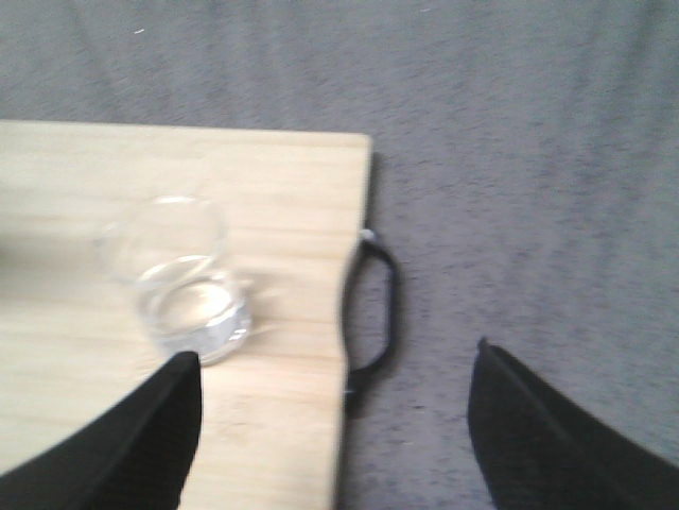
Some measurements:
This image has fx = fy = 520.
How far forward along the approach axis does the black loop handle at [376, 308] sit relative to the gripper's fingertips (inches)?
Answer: 5 in
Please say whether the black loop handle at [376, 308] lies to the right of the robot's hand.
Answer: yes
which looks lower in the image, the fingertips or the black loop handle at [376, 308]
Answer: the fingertips
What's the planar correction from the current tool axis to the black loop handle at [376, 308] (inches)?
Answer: right 1 in and down 2 in
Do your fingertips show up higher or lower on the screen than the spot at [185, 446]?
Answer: higher
